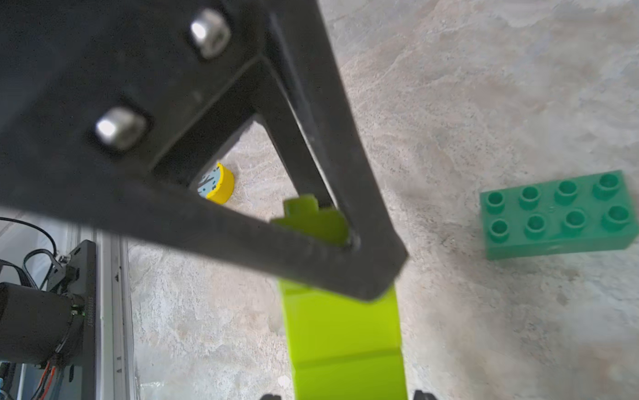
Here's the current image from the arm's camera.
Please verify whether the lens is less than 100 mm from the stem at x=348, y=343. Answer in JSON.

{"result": true}

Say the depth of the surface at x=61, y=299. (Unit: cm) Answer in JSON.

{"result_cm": 32.6}

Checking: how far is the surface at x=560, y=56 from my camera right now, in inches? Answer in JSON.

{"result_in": 8.1}

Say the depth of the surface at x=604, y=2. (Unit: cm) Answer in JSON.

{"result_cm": 20.7}

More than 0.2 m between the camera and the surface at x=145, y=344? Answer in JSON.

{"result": true}

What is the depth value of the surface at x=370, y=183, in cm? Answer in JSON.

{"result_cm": 6.8}

